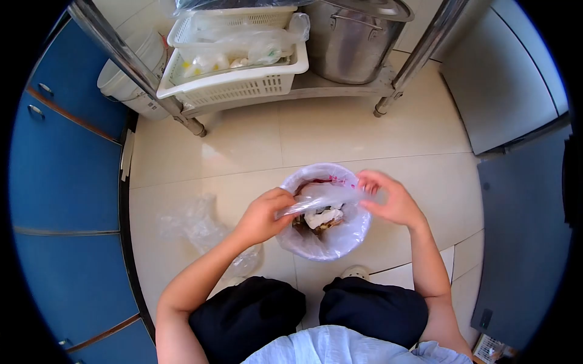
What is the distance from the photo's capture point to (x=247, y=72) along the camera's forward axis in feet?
1.042

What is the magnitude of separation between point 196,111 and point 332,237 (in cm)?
51.0

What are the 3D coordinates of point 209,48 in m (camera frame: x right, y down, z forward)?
(-0.183, -0.287, 0.294)

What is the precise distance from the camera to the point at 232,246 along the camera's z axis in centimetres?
28.4

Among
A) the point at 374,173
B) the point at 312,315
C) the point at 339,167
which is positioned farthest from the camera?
the point at 312,315

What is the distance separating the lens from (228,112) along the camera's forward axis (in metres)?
0.650

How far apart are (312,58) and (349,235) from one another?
1.579ft

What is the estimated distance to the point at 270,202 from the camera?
1.032 feet

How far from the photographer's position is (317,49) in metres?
0.413

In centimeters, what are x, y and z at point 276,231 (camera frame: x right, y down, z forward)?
(-3.2, 8.5, 31.2)

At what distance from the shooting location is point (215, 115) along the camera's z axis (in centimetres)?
64.5

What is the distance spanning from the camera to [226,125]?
0.668 m

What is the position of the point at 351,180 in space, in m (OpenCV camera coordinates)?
(0.129, -0.002, 0.407)

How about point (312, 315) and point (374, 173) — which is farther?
point (312, 315)

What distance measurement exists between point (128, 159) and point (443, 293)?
1.169m

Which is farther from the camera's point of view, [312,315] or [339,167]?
[312,315]

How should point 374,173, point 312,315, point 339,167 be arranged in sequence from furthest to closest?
point 312,315, point 339,167, point 374,173

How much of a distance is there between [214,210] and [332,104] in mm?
583

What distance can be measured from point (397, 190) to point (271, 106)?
1.769ft

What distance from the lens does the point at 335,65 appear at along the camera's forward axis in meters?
0.431

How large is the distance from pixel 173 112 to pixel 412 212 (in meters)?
0.638

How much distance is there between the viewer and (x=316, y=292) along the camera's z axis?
0.545 metres
